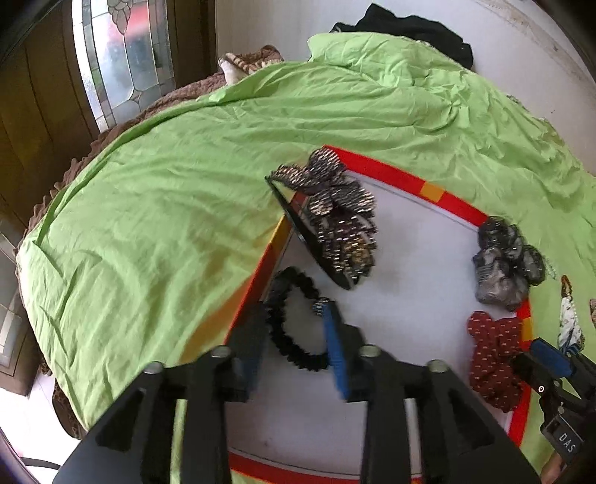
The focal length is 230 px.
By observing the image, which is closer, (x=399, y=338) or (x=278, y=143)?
(x=399, y=338)

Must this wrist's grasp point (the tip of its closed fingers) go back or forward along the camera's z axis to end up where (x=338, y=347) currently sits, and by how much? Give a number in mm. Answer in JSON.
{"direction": "back", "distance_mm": 50}

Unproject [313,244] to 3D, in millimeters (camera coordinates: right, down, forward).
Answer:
(11, -3, 140)

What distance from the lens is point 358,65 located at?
0.399 metres

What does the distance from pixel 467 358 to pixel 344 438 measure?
11.7 cm

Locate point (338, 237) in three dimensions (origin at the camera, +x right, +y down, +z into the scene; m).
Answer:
(0.024, -0.007, 0.132)

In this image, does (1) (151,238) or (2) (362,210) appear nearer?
(2) (362,210)

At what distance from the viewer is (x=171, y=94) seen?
1.184 ft

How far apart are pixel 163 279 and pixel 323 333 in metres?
0.115

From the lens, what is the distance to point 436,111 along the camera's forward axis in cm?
35.0

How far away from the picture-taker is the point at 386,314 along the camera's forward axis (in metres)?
0.150

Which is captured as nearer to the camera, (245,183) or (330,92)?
(245,183)

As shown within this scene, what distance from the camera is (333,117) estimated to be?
1.037ft

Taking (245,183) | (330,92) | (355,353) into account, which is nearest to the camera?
(355,353)

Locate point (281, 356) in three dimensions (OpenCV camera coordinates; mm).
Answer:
(-9, 65, 128)

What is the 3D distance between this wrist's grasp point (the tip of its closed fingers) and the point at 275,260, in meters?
0.038

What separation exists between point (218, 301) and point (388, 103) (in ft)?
1.386

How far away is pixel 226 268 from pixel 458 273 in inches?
7.94

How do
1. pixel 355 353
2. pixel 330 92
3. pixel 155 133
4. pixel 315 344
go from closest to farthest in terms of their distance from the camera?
pixel 355 353
pixel 315 344
pixel 155 133
pixel 330 92

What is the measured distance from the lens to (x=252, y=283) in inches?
5.00

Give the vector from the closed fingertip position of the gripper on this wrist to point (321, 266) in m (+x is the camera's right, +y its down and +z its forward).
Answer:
(0.017, -0.023, 0.019)

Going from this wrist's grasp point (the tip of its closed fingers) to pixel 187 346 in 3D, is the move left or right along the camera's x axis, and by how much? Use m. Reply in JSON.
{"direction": "left", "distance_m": 0.065}

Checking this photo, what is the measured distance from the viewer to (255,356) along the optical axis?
0.076m

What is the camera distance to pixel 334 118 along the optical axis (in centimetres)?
31.2

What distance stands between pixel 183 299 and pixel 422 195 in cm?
24.5

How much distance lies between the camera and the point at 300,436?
0.101 m

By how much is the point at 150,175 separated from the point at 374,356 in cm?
24.7
